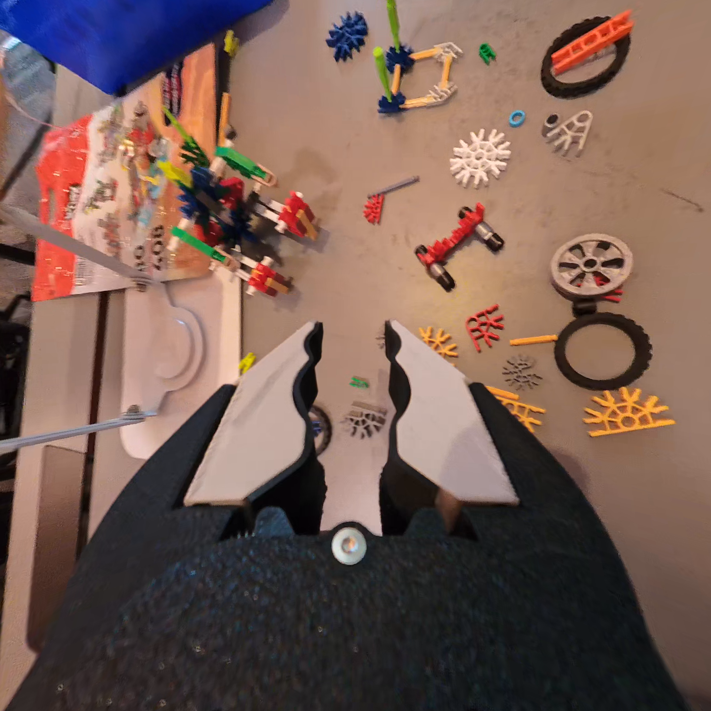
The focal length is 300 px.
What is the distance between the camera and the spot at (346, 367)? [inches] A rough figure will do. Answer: 9 inches
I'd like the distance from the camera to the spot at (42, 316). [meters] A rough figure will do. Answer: 0.42 meters
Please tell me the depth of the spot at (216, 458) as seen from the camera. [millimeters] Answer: 71 millimeters
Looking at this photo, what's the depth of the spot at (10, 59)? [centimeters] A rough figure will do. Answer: 220 centimeters
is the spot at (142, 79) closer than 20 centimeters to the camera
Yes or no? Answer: no
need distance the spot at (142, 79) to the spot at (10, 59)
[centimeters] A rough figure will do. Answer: 346 centimeters
